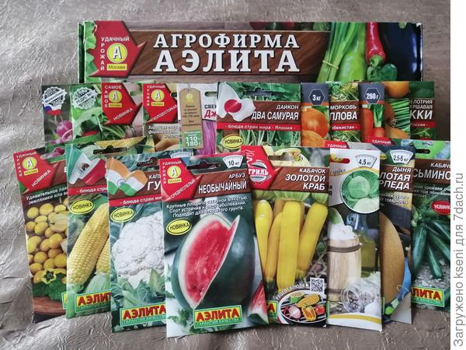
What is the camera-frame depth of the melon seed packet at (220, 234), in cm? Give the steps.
Opposite edges: (195, 155), (217, 331)
Real size across the line of sight ≈ 15.8 cm
Size in pixels = √((217 - 195)² + (331 - 155)²) = 177 px
Focal length ≈ 360 px
Depth = focal length × real size / size in pixels = 360 × 15.8 / 177 = 32.1 cm
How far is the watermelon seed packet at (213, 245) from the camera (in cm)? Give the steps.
Opposite edges: (198, 155), (217, 331)
Real size across the line of sight ≈ 15.7 cm
Size in pixels = √((217 - 198)² + (331 - 155)²) = 177 px
Depth = focal length × real size / size in pixels = 360 × 15.7 / 177 = 31.9 cm
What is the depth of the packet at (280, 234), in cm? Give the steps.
Opposite edges: (284, 147), (284, 324)
Real size across the line of sight ≈ 15.9 cm
Size in pixels = 324 - 147 = 177 px
Depth = focal length × real size / size in pixels = 360 × 15.9 / 177 = 32.3 cm
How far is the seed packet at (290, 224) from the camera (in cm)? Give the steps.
Opposite edges: (284, 147), (284, 324)
Real size across the line of sight ≈ 15.9 cm
Size in pixels = 324 - 147 = 177 px
Depth = focal length × real size / size in pixels = 360 × 15.9 / 177 = 32.3 cm
